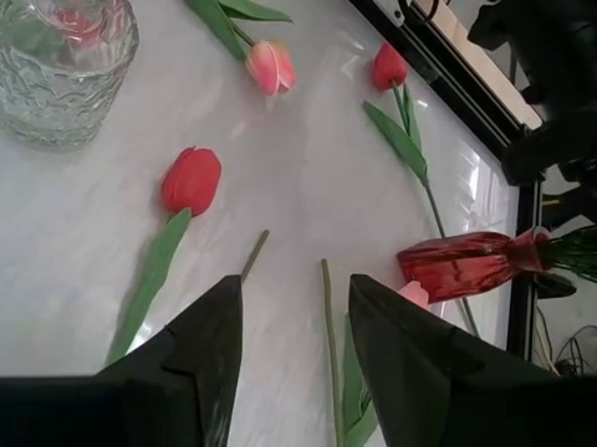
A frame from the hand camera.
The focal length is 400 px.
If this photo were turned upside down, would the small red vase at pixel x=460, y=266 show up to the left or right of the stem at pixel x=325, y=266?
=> left
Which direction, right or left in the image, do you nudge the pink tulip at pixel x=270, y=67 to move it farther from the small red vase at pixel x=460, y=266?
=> left
